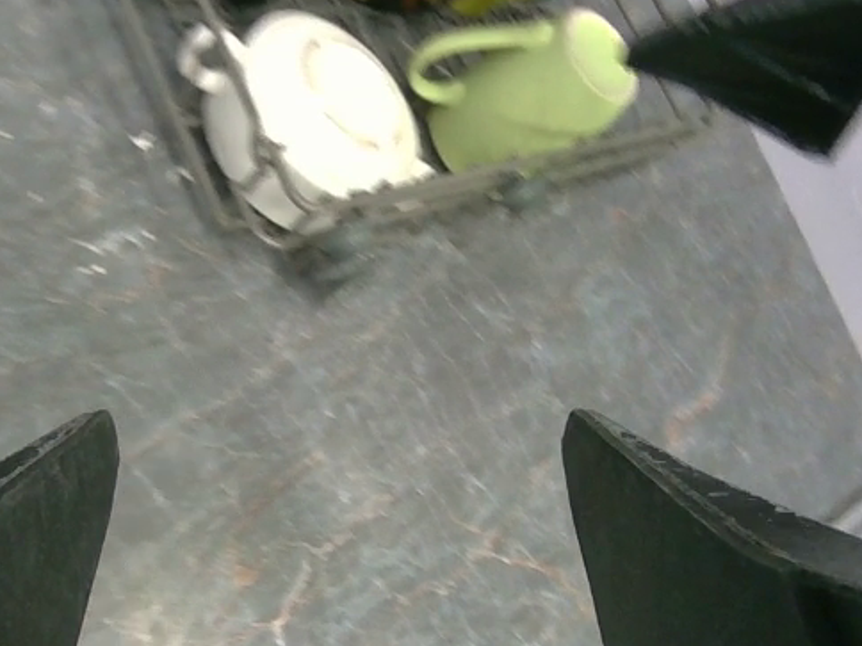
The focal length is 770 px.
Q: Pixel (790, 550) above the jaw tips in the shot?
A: Nope.
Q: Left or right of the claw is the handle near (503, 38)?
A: Right.
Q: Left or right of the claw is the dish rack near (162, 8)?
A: Left.
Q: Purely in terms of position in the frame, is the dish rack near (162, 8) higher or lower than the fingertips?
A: The dish rack near (162, 8) is higher in the frame.
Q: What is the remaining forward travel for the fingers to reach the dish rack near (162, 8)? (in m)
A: That'd be 0.324m.
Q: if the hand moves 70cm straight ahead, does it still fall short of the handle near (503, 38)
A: nope
